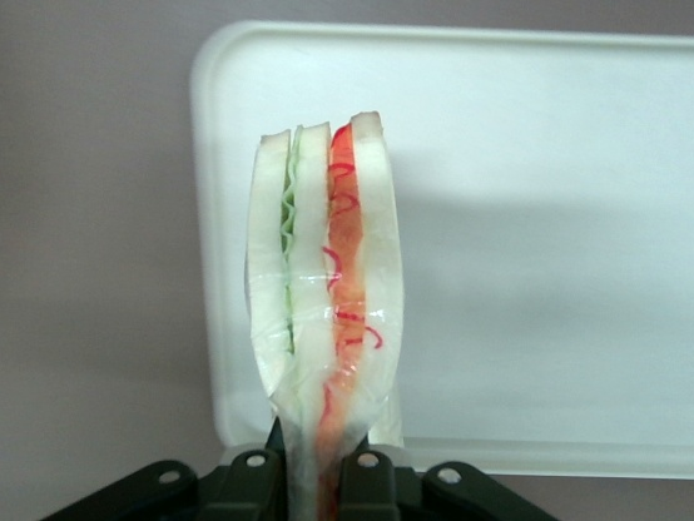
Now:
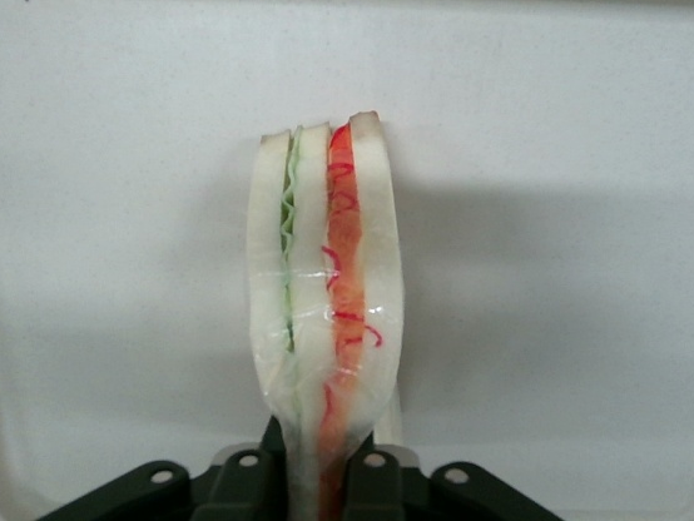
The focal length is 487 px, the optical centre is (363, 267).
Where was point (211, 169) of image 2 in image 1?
[422, 173]
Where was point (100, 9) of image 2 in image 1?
[358, 58]
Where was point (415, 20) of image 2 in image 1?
[584, 66]
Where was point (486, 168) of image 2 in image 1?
[626, 173]
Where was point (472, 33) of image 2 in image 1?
[625, 75]
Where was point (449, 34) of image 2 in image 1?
[607, 76]
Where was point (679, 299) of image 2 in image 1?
out of view
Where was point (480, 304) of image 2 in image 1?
[613, 277]
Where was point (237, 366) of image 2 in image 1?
[422, 323]
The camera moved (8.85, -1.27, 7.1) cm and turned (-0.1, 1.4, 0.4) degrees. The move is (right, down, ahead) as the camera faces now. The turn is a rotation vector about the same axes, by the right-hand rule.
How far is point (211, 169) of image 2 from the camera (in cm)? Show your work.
In image 1: (422, 173)
Lens distortion: small
Corrected for the turn = (422, 173) rotated by (0.1, -1.4, -0.4) degrees = (409, 172)
Shift in x = 409 − 211 = 198 px
Pixels from centre = 409 − 363 = 46 px
Depth = (focal length × move right − pixels from centre × move ahead) / shift = (487 × 8.85 − 46 × 7.1) / 198 = (4309.95 − 326.6) / 198 = 3983.35 / 198 = 20.1 cm
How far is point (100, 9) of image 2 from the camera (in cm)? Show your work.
In image 1: (358, 58)
Lens distortion: small
Corrected for the turn = (358, 58) rotated by (0.1, -1.4, -0.4) degrees = (345, 57)
Shift in x = 345 − 100 = 245 px
Pixels from centre = 345 − 363 = -18 px
Depth = (focal length × move right − pixels from centre × move ahead) / shift = (487 × 8.85 − (-18) × 7.1) / 245 = (4309.95 − (-127.8)) / 245 = 4437.75 / 245 = 18.1 cm
